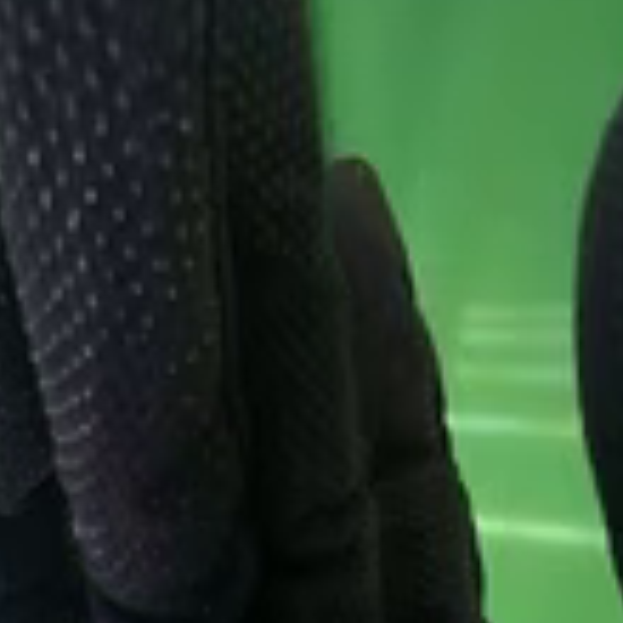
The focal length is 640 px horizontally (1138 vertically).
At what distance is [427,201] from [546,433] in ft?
1.00

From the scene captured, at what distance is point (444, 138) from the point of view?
116.4 centimetres

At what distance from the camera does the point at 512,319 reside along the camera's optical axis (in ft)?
3.72

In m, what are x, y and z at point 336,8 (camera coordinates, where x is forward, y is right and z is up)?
(1.236, 0.044, 0.318)

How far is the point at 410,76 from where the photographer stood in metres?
1.18

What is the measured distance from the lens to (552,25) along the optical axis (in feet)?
3.53

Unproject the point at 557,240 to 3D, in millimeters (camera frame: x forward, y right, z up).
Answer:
(1094, 399, 63)

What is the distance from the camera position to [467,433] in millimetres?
1179

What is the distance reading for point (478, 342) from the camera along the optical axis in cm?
115.9

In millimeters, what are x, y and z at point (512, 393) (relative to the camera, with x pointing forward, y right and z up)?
(1143, 344, -82)

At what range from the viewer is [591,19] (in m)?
1.05

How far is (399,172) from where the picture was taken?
1.20 metres

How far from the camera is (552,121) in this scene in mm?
1084
